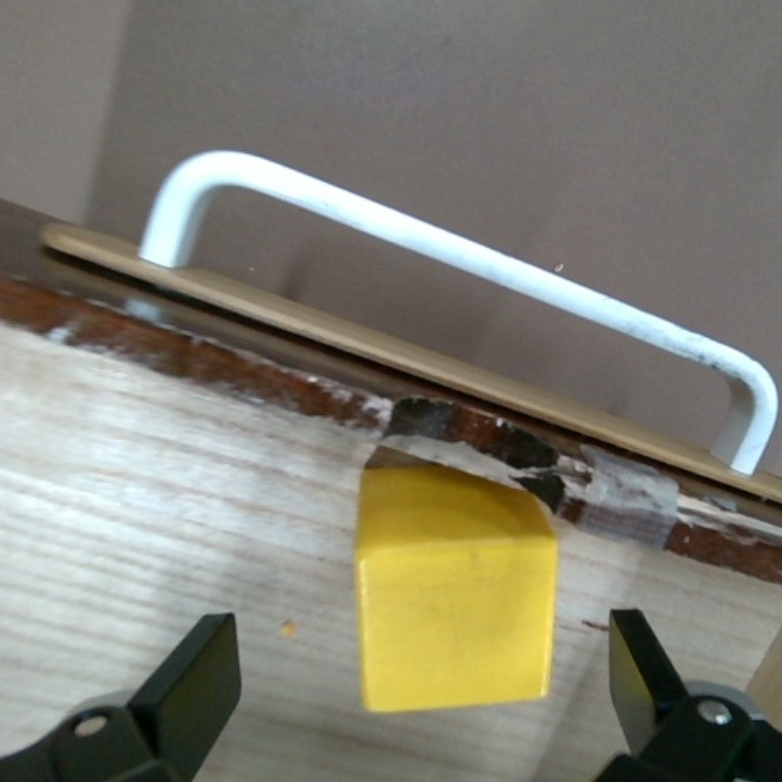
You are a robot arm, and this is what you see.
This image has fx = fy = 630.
- In image coordinates, is the white handle located right or left of the yellow block located at x=456, y=546?
a. right b. left
- b
- Does the white handle need to move down or up in the image so that it reaches the yellow block located at x=456, y=546?
a. down b. up
- a
